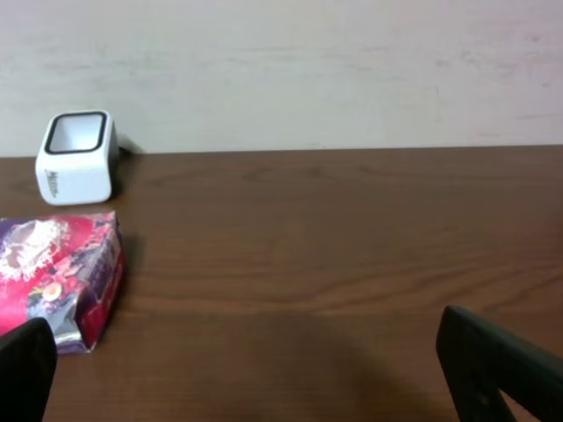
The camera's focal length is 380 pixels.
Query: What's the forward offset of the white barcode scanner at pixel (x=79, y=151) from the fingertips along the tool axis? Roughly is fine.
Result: 38cm.
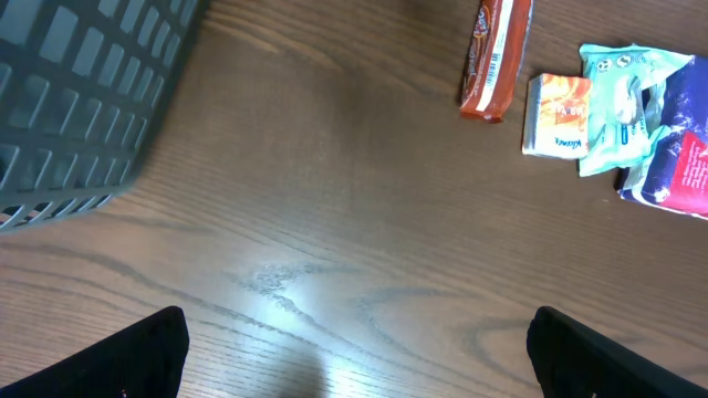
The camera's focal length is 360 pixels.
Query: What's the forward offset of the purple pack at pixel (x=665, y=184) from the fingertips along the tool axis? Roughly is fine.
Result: 21cm.
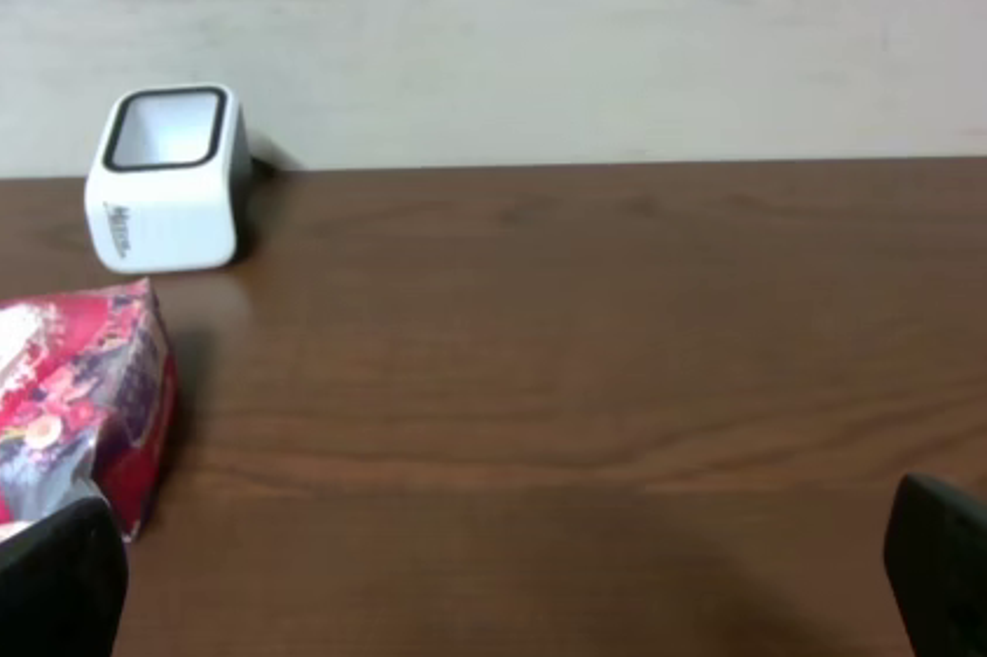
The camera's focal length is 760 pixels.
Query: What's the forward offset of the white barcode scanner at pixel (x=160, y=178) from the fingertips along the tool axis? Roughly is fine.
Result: 37cm.
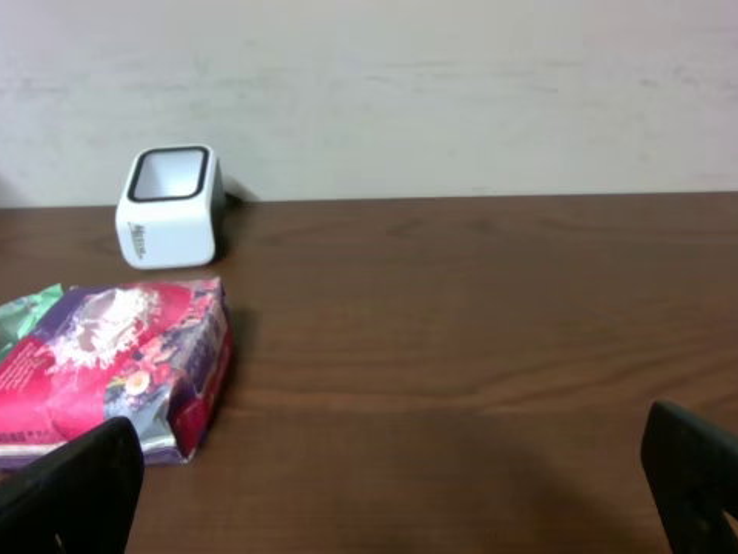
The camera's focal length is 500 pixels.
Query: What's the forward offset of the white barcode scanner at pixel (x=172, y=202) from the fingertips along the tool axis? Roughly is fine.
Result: 38cm.
